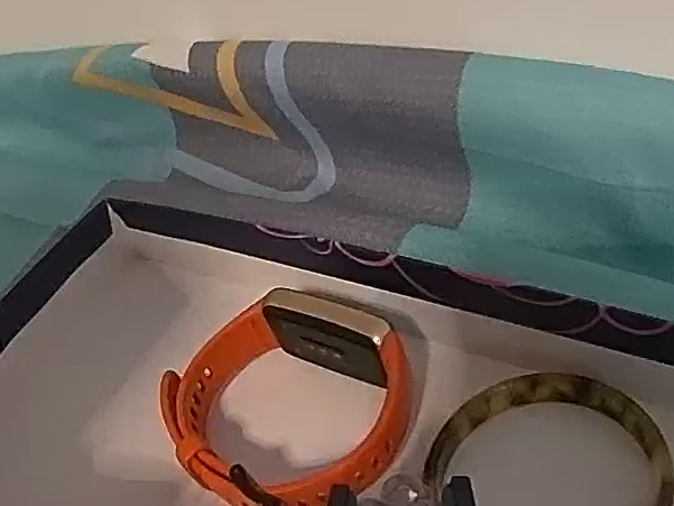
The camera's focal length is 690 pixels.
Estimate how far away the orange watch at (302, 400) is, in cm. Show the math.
True span ≈ 6.5 cm
Edge pixels: (194, 480), (395, 333)
Span in the image = √((395 − 194)² + (480 − 333)²) = 249 px
Depth = focal length × true span / span in the image = 690 × 6.5 / 249 = 18.0 cm
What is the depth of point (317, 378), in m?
0.202
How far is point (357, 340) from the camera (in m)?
0.183
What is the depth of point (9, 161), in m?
0.374
